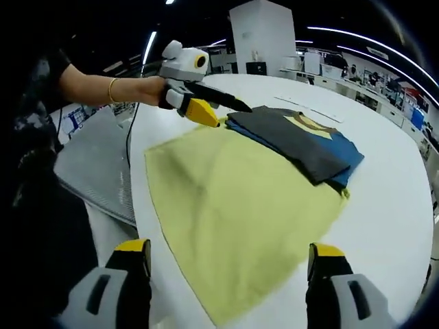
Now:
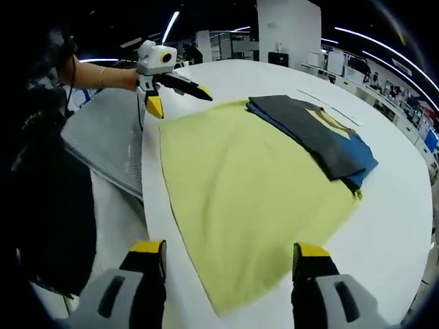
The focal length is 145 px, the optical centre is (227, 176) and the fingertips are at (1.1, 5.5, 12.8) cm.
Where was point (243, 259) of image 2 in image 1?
[236, 269]
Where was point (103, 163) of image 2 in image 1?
[97, 195]
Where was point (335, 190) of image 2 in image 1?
[319, 194]
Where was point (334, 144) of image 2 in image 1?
[315, 147]
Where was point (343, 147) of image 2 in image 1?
[325, 148]
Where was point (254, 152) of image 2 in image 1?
[235, 169]
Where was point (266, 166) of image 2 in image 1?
[247, 181]
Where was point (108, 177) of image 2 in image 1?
[102, 209]
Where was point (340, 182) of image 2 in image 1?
[325, 185]
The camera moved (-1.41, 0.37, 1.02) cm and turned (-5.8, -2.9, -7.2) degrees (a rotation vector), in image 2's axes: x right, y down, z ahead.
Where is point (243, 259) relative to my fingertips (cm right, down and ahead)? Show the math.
Match in image 1: (236, 269)
Lens distortion: too large to triangulate
Depth ≈ 12.7 cm
Right of the camera ≈ 1.7 cm
Down from the camera ≈ 8.3 cm
From the fingertips = (right, down, depth) − fingertips = (1.7, 8.3, 12.7) − (1.1, 5.5, 12.8) = (0.6, 2.8, -0.1) cm
Is that point where the fingertips would close? no
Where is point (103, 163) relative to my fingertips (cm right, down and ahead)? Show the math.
Match in image 1: (97, 195)
Lens distortion: too large to triangulate
Depth ≈ 15.2 cm
Right of the camera ≈ -17.8 cm
Down from the camera ≈ -1.8 cm
From the fingertips = (right, down, depth) − fingertips = (-17.8, -1.8, 15.2) − (1.1, 5.5, 12.8) = (-18.9, -7.3, 2.4) cm
Is that point where the fingertips would close? no
